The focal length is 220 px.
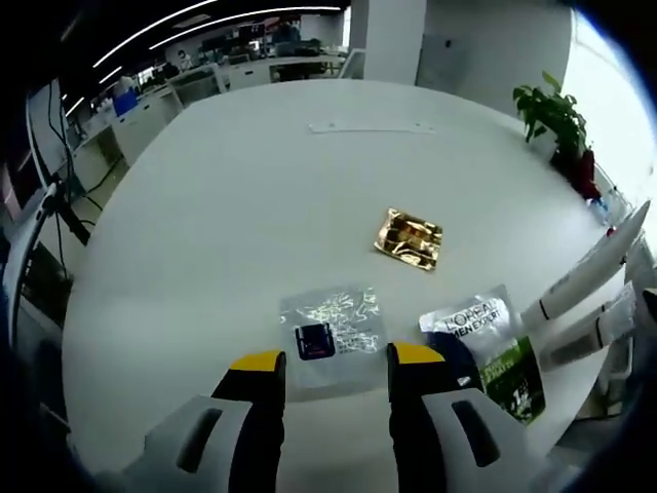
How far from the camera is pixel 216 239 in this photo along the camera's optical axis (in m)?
0.202

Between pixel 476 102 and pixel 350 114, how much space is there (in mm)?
2647

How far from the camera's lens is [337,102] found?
18.84 inches

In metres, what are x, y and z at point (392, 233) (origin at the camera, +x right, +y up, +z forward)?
(0.059, 0.013, 0.211)

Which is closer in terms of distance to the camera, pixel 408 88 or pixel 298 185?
pixel 298 185

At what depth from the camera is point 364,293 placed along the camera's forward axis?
138 millimetres

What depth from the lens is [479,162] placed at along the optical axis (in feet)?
1.085

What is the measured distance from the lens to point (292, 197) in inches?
9.47

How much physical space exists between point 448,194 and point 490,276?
0.127 m

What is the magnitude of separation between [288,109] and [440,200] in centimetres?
41.1

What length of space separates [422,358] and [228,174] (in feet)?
1.013

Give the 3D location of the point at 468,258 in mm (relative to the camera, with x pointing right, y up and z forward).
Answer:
(142, -13, 197)

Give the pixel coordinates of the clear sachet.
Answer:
[331, 329]

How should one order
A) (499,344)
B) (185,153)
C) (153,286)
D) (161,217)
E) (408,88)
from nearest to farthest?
(499,344) → (153,286) → (161,217) → (185,153) → (408,88)

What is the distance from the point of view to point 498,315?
0.155m

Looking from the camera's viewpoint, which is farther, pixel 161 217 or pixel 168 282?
pixel 161 217

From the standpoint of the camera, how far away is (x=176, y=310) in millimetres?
154

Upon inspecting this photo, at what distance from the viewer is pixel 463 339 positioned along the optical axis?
5.67 inches
